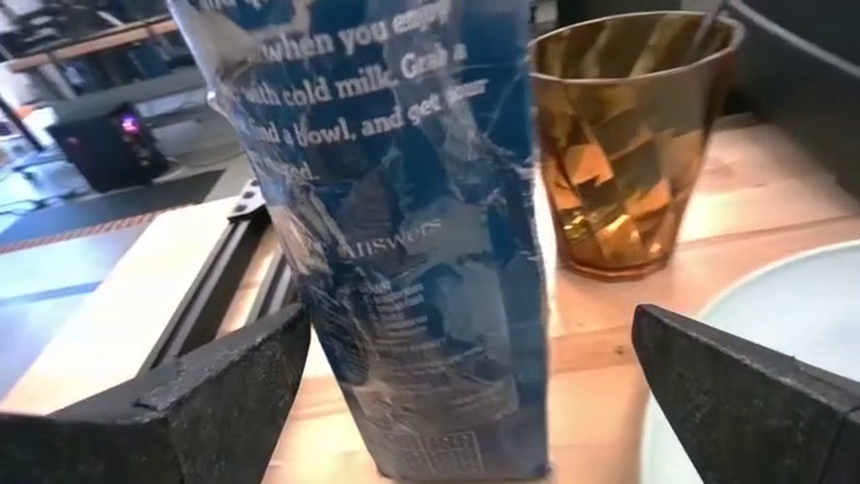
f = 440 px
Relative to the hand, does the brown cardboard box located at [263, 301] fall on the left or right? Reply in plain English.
There isn't a brown cardboard box in this view.

Is the gripper more to the left than the upright blue cereal box located at [418, 269] is? Answer yes or no.
no

